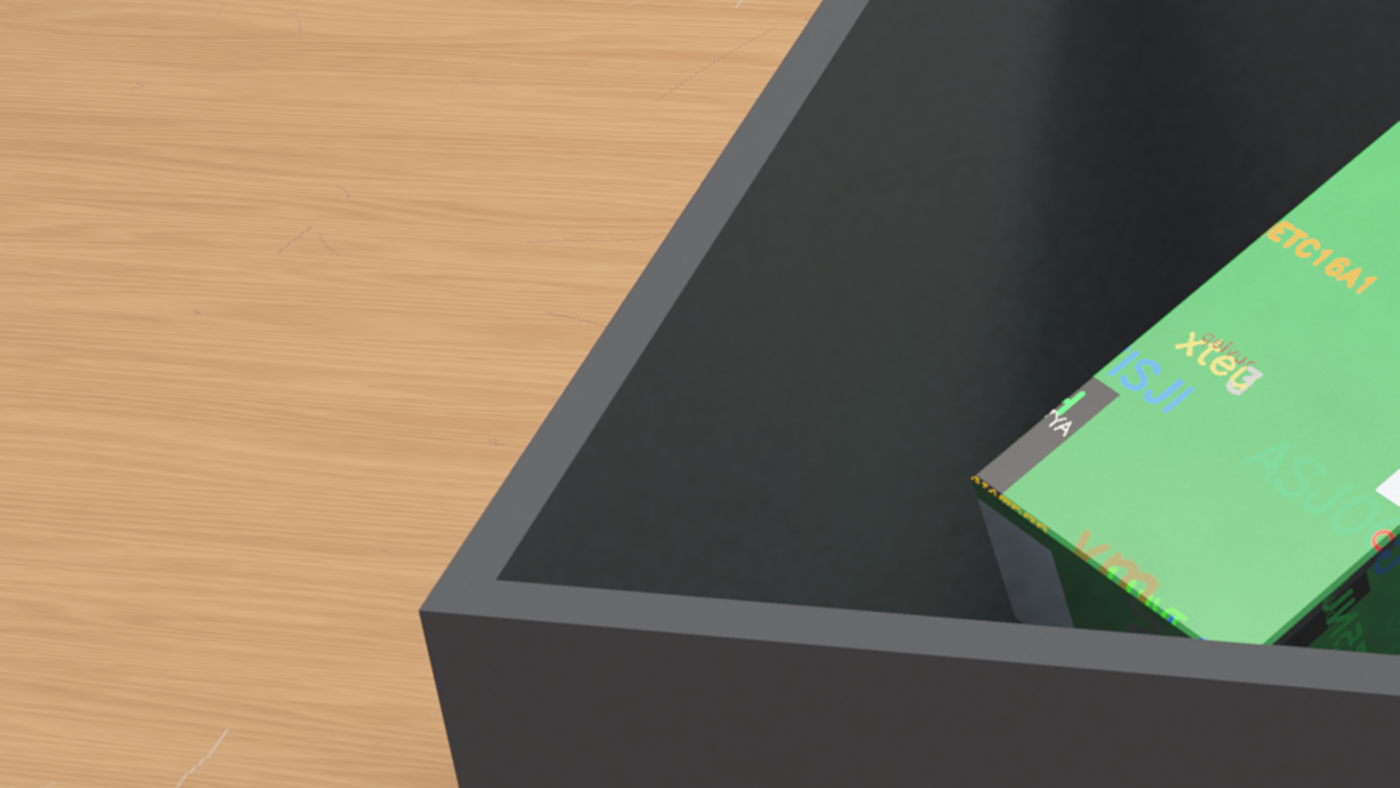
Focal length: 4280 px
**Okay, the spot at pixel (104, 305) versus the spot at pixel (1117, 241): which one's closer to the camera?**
spot at pixel (1117, 241)

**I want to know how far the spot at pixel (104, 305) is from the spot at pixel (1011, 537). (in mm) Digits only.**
494

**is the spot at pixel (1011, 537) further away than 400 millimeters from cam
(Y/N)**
Y.

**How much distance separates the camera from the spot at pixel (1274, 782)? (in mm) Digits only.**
634

